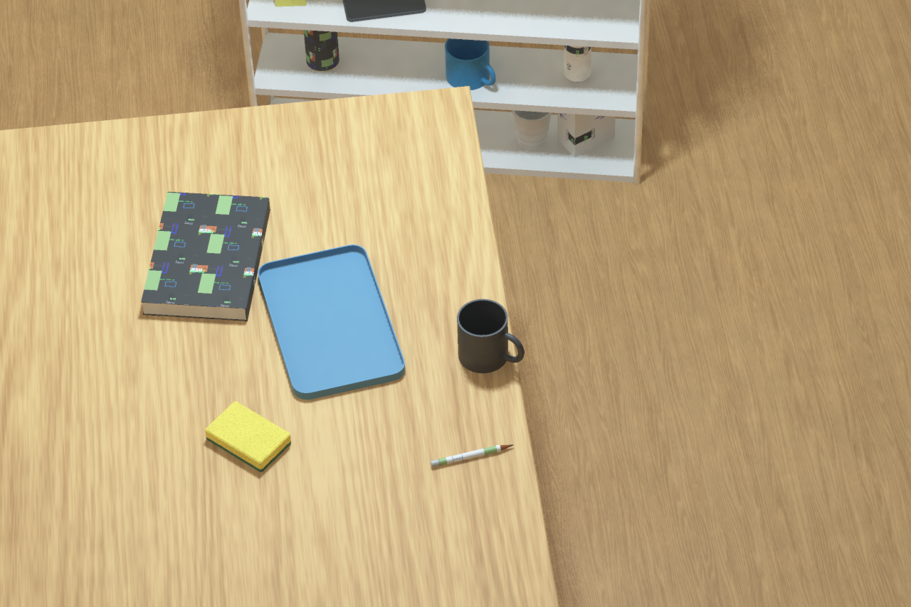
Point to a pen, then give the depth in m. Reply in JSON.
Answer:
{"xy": [468, 455], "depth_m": 4.078}

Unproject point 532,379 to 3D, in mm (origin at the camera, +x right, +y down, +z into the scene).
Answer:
(145, 142, 5035)

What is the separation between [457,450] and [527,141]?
4.666ft

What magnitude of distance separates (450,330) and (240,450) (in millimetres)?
411

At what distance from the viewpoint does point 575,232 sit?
17.348 ft

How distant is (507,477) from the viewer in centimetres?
405.9

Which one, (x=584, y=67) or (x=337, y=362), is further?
(x=584, y=67)

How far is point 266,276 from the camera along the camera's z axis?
4347 millimetres

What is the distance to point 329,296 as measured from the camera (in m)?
4.314

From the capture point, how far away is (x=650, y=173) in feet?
17.699

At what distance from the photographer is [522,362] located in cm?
506.3

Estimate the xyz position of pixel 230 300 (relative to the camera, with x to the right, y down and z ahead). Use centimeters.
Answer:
(-35.8, -0.5, 427.6)

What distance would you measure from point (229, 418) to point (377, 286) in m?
0.356

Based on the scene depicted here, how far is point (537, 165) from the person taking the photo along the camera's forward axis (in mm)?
5393

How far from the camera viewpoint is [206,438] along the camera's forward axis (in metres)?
4.118

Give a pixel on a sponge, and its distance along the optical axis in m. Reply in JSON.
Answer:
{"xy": [248, 436], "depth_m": 4.093}

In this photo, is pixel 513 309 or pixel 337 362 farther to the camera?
pixel 513 309

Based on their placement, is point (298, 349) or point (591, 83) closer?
point (298, 349)

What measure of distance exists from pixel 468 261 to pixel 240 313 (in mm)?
383
